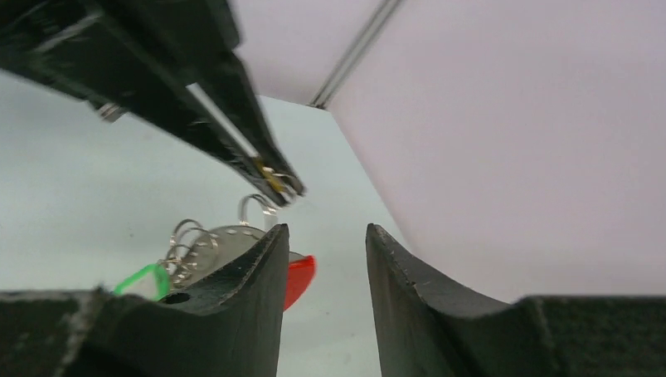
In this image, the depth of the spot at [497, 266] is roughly 61 cm.
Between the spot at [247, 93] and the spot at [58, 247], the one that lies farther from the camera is the spot at [58, 247].
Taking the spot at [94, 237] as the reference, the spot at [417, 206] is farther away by 34 cm.
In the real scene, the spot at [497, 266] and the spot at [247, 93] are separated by 59 cm, point to point.
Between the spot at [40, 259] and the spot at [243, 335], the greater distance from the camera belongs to the spot at [40, 259].
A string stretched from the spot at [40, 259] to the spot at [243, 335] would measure 38 cm.
